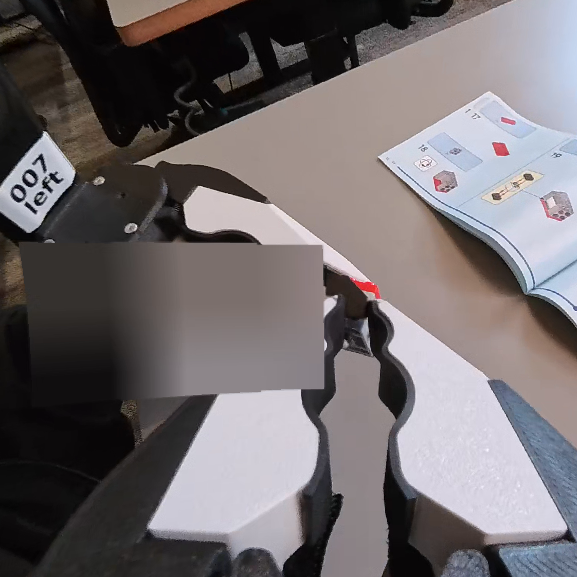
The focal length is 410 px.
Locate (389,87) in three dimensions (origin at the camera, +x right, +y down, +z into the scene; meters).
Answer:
(0.111, -0.205, 0.444)

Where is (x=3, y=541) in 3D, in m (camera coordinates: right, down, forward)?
(-0.151, 0.141, 0.244)

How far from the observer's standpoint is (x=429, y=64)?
446 millimetres

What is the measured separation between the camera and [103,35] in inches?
47.86

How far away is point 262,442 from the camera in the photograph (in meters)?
0.078

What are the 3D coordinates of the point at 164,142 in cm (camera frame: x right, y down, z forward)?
(-50.4, -62.2, 206.0)

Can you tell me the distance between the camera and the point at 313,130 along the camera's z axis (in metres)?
0.441

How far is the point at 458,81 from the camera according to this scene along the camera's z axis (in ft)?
1.368

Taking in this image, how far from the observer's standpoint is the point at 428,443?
7.3 centimetres

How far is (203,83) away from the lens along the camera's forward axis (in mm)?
1202

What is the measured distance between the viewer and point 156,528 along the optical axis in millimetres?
65

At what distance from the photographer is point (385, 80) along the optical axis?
45.3 centimetres
